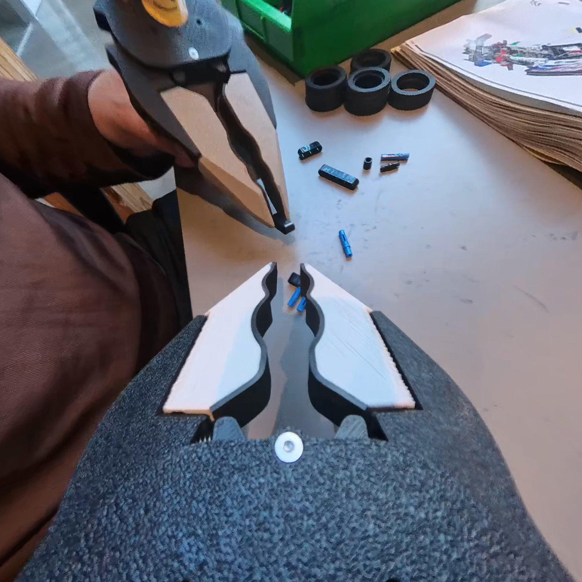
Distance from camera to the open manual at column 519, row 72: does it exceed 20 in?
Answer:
No.
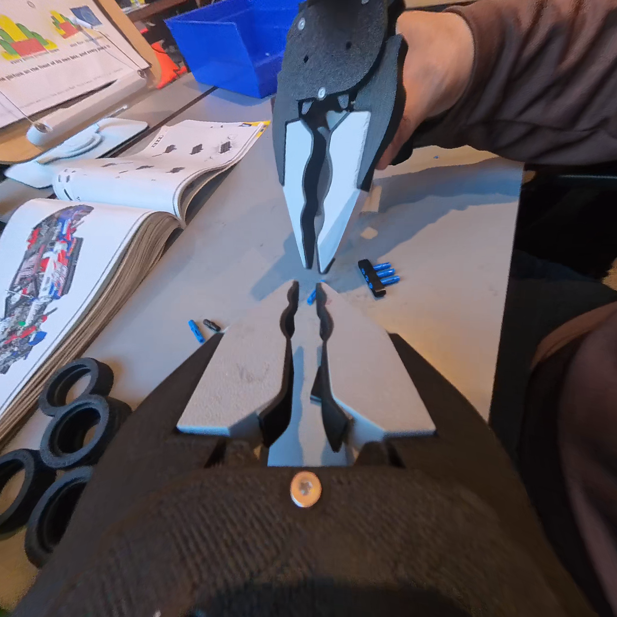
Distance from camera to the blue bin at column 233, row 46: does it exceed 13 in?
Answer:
Yes.
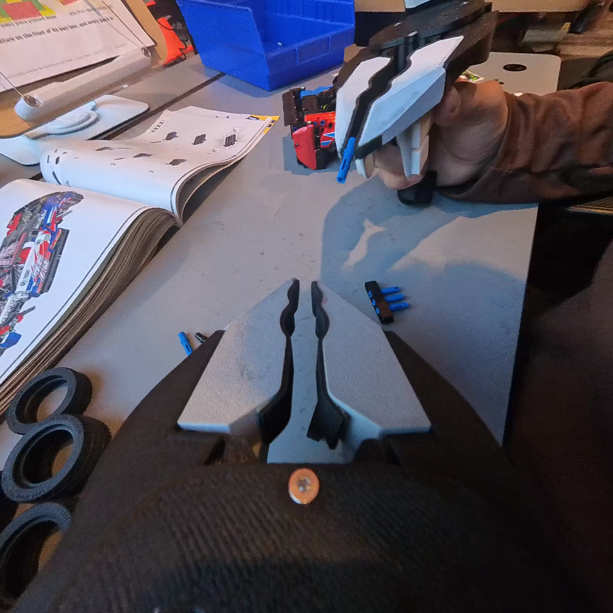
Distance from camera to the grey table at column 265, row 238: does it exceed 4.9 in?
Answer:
Yes.
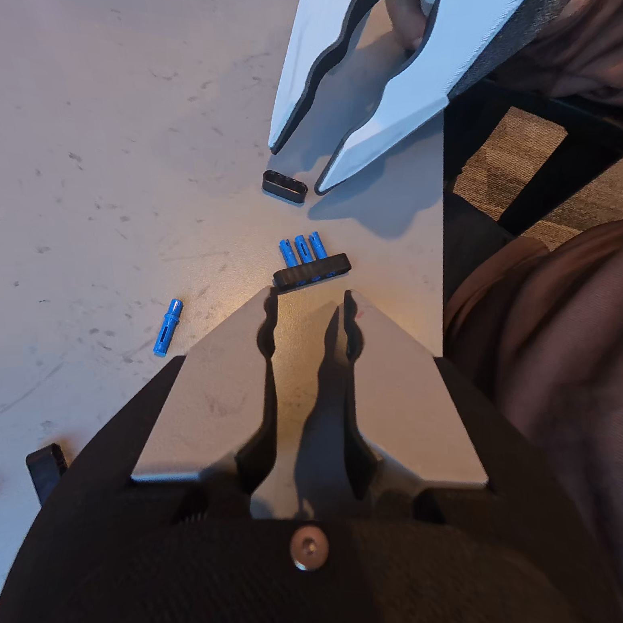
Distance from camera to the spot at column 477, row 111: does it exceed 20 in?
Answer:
Yes.
